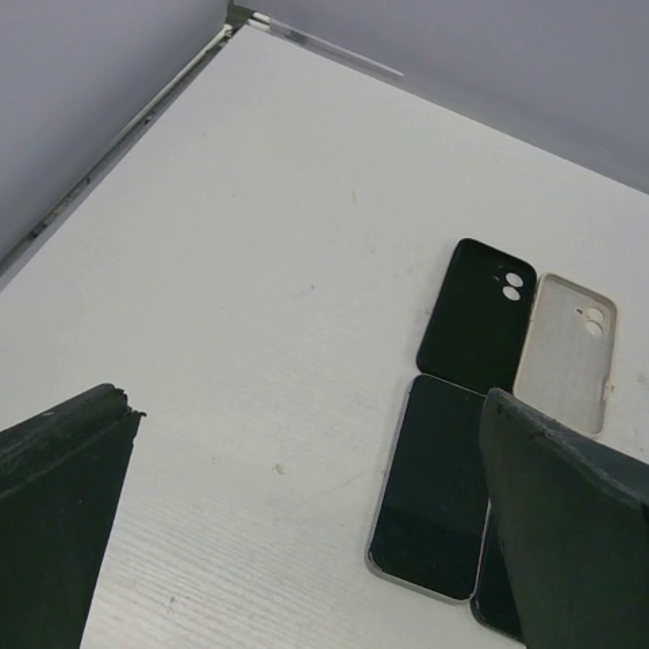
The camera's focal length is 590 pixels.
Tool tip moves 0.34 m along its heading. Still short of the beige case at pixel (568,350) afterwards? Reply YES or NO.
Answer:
NO.
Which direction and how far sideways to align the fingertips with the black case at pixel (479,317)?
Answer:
0.131 m right.
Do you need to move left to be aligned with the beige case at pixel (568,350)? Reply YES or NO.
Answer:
NO.
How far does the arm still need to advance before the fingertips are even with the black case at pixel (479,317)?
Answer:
0.232 m.
